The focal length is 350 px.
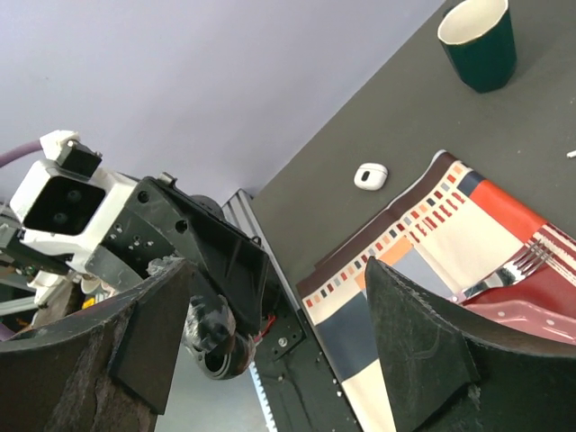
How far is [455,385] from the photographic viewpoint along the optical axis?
73 millimetres

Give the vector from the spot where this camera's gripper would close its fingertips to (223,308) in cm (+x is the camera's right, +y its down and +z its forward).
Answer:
(-2.8, 2.4, 2.5)

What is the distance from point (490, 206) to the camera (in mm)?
438

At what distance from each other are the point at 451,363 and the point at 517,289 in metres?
0.38

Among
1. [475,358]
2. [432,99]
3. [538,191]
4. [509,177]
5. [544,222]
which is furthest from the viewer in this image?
[432,99]

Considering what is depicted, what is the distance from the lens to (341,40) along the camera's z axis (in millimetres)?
696

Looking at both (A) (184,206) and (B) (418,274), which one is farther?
(B) (418,274)

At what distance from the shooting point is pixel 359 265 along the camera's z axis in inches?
21.01

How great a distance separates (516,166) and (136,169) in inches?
25.80

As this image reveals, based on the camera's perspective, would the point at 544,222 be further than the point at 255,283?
Yes

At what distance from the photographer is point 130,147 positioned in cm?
67.8

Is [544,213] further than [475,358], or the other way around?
[544,213]

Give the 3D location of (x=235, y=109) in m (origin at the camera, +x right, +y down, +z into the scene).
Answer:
(-0.105, -0.220, 0.707)

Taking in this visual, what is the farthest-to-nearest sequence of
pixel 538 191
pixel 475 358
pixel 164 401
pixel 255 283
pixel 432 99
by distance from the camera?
pixel 432 99
pixel 538 191
pixel 255 283
pixel 164 401
pixel 475 358

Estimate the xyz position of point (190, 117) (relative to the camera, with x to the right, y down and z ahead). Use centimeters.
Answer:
(-19.0, -19.8, 68.5)

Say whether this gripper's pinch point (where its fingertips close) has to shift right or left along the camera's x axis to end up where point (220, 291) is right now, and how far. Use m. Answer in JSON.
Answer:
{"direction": "left", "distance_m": 0.032}

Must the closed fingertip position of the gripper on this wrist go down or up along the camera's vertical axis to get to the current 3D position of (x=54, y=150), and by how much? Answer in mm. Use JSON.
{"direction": "up", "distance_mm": 65}

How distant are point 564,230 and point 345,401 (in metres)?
0.33

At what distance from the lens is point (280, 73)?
2.275 ft

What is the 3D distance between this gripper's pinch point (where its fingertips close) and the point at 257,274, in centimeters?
9.3

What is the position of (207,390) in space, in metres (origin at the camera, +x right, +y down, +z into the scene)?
(-0.141, 0.300, 0.615)

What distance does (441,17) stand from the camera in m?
0.66

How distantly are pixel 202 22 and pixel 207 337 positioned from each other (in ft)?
1.94

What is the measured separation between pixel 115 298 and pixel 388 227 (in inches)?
18.66

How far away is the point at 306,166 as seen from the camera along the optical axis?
28.25 inches

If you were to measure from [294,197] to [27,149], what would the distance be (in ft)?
1.63

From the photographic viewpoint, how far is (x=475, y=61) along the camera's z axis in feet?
1.54
